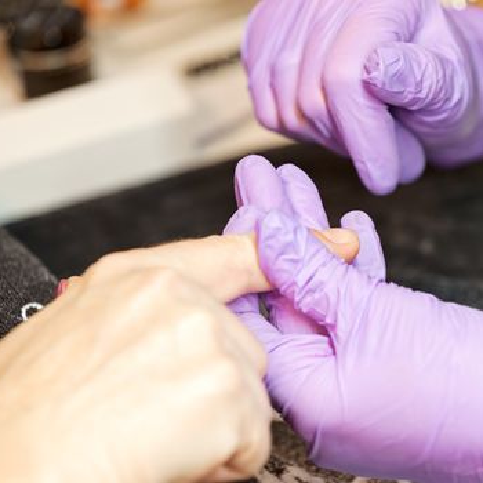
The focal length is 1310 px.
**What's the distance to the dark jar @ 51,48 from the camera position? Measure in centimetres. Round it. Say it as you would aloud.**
ninety-three centimetres

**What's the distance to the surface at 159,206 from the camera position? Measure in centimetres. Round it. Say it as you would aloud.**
eighty-three centimetres

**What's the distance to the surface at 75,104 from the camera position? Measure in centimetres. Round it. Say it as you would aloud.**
ninety centimetres

